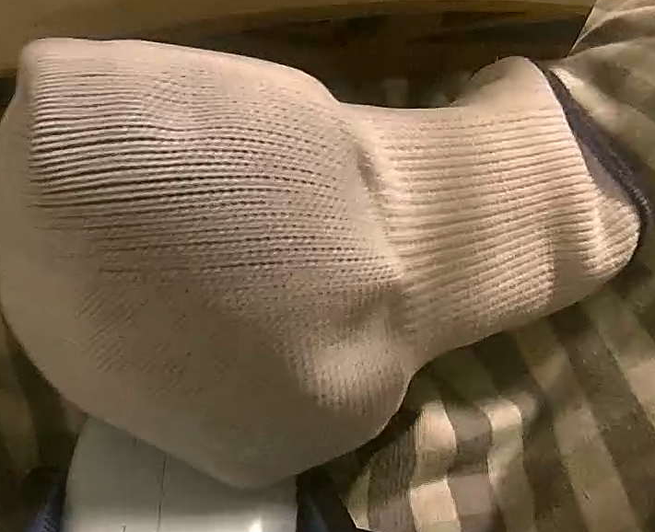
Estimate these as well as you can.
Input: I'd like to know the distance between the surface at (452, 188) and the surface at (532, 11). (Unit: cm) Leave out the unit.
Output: 8.9
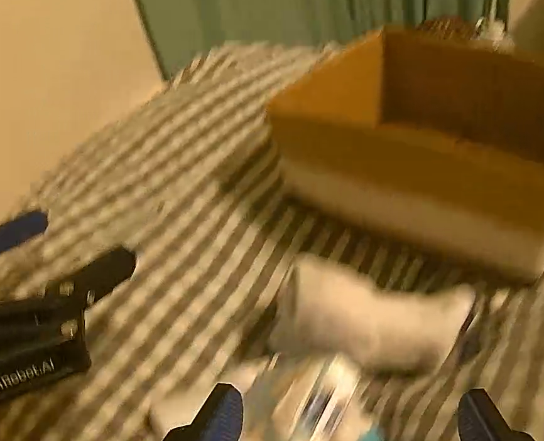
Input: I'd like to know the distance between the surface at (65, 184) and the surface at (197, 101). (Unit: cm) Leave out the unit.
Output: 16.1
